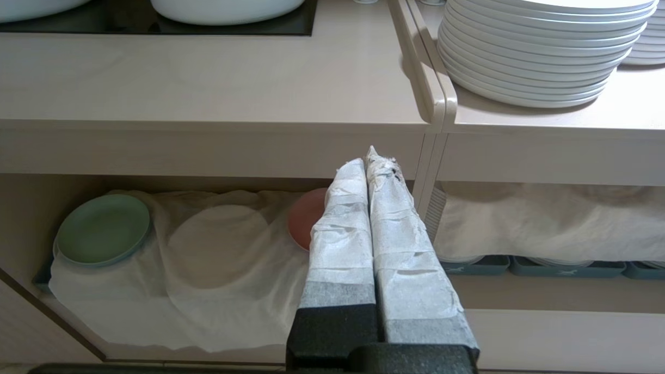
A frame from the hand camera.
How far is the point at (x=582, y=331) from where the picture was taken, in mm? The depth is 835 mm.
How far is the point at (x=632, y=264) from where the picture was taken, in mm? The depth is 814 mm.
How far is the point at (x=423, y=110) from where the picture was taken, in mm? The depth is 443 mm.
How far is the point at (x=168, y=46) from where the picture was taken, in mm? The depth is 573 mm.
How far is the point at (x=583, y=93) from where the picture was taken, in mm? The depth is 433 mm.
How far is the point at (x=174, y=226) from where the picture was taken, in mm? The depth is 851 mm.
